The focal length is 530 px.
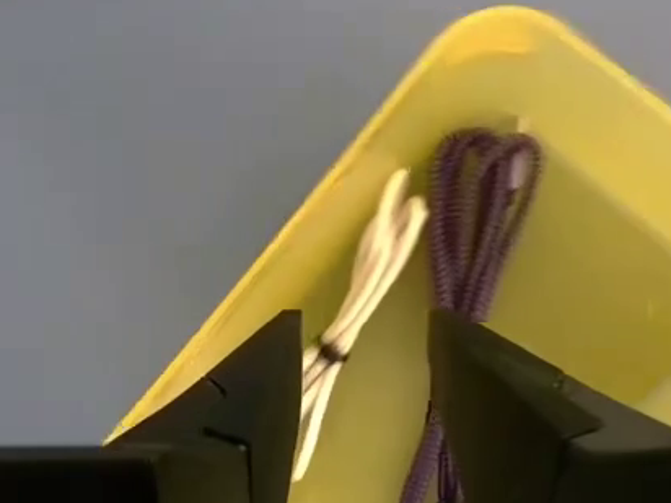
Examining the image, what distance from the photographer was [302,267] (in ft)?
0.58

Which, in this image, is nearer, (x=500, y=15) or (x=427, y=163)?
(x=500, y=15)

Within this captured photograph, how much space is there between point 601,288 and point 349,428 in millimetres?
99

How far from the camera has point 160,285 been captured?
0.694ft

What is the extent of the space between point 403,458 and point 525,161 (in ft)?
0.36

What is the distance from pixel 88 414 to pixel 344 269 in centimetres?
12.7

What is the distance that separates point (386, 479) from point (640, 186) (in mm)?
129

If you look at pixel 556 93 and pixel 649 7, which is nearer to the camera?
pixel 556 93

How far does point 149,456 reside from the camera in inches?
1.40

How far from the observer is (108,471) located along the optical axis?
3.5 centimetres

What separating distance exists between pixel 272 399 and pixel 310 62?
152 mm

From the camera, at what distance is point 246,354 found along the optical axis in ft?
0.27

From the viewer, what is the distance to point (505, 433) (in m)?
0.07

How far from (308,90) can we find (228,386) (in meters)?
0.15

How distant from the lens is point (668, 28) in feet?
0.56

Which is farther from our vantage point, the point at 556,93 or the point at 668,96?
the point at 668,96

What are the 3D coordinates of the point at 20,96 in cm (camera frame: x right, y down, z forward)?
(-13.4, -6.6, 22.3)

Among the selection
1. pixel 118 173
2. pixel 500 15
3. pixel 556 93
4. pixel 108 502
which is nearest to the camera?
pixel 108 502

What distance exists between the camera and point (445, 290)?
17.0 cm

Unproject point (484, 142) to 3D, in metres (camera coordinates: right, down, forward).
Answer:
(0.047, -0.034, 0.168)

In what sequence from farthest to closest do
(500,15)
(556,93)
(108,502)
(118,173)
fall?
(118,173)
(556,93)
(500,15)
(108,502)

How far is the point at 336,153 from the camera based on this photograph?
19.4 centimetres

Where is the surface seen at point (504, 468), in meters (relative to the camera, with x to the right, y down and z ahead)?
(0.024, 0.030, 0.075)
